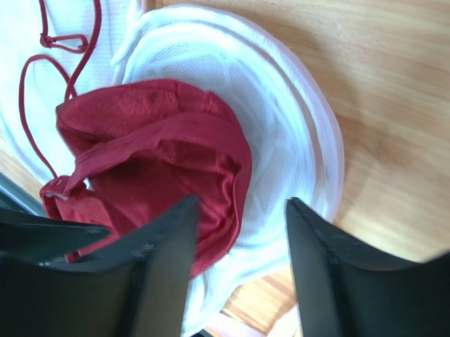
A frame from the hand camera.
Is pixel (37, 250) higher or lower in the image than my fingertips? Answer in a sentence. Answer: Pixel (37, 250) is lower in the image.
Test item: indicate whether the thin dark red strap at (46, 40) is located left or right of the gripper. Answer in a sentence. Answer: To bring the tool in line with the thin dark red strap at (46, 40), nudge it left.
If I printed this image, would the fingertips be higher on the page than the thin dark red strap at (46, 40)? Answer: No.
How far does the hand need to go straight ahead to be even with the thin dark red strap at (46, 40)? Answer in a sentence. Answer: The approach-axis offset between the TCP and the thin dark red strap at (46, 40) is 173 mm.
